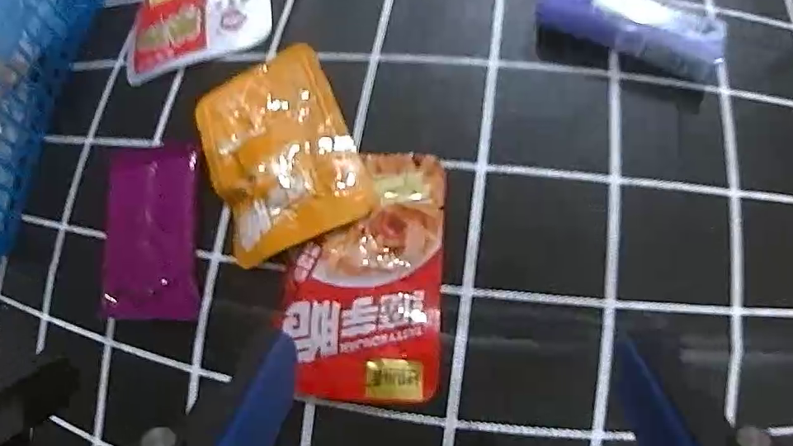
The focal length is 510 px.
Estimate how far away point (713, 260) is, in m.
0.174
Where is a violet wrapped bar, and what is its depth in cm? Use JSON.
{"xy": [630, 25], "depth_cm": 18.6}
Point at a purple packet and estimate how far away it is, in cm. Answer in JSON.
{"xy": [150, 235], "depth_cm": 18.7}
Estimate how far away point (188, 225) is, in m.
0.189
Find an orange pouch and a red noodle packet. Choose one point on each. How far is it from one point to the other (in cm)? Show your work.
Orange pouch: pixel (280, 152), depth: about 19.3 cm
Red noodle packet: pixel (369, 293), depth: about 17.5 cm
Gap in the image plane: about 6.5 cm
Depth gap = 19.3 - 17.5 = 1.8 cm
Total distance = sqrt(gap in the image plane^2 + depth gap^2) = sqrt(6.5^2 + 1.8^2) = 6.7 cm
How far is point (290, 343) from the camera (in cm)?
11.0
